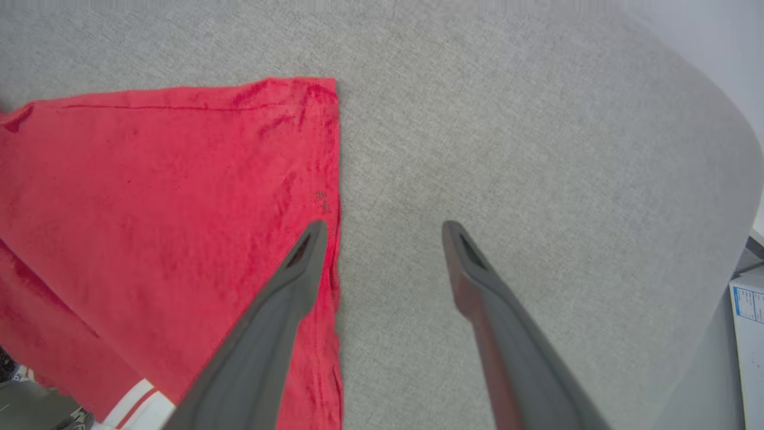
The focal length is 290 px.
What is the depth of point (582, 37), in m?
0.228
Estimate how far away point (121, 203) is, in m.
0.191
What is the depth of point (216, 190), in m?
0.194
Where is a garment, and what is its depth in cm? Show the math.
Pixel: (171, 183)
Endpoints: (167, 89), (171, 400)
Apparent size = √((171 − 167)² + (400 − 89)²) = 311 px
True size ≈ 20.8 cm
Distance from the camera = focal length × true size / apparent size = 290 × 20.8 / 311 = 19.4 cm
